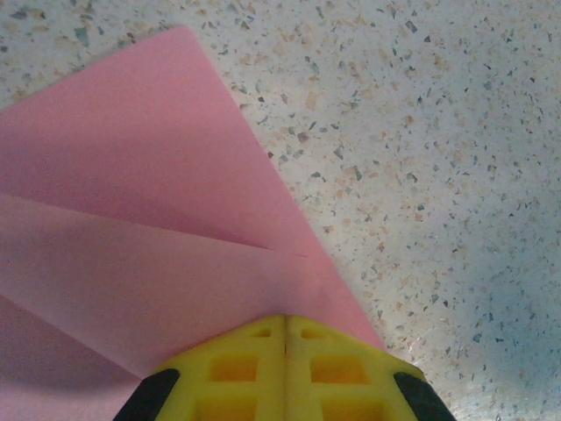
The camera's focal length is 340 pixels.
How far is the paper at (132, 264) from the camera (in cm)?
7.9
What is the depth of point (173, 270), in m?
0.08
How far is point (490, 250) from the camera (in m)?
0.13
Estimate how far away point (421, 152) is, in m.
0.12
